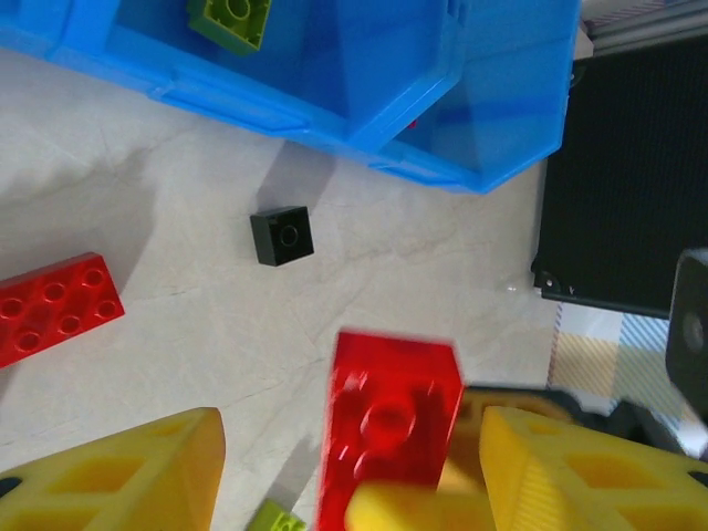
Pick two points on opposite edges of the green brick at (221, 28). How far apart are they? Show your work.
Actual span ≈ 3.6 cm
Opposite edges: (191, 28), (264, 28)
Span in pixels = 264 - 191 = 73 px
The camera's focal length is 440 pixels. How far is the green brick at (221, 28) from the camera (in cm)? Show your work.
Distance from the camera = focal length * actual span / span in pixels = 440 * 3.6 / 73 = 21.7 cm
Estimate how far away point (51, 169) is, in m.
0.20
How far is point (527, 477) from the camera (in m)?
0.07
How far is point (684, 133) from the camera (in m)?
0.45
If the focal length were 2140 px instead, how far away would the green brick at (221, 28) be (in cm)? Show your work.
Distance from the camera = focal length * actual span / span in pixels = 2140 * 3.6 / 73 = 105.5 cm
